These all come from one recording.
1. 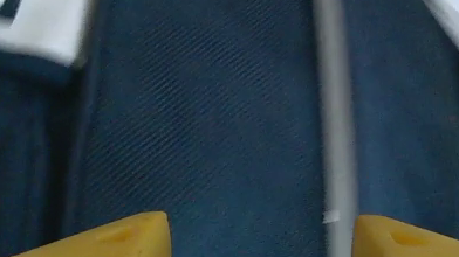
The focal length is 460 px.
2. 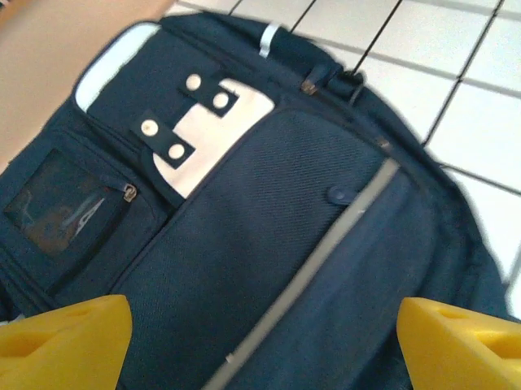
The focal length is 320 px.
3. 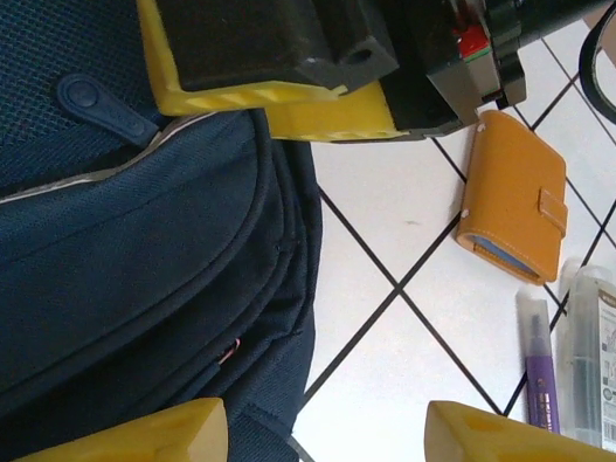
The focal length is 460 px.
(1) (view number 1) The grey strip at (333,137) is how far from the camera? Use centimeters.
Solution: roughly 20.2 cm
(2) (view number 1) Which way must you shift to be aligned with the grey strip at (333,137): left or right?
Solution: right
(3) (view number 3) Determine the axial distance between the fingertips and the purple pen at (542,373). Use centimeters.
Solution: roughly 15.1 cm
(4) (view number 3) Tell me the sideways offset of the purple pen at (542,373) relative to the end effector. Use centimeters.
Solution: 13.5 cm right
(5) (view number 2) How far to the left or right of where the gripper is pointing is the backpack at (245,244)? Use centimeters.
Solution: 1.2 cm left
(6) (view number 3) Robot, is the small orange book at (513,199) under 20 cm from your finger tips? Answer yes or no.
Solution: no
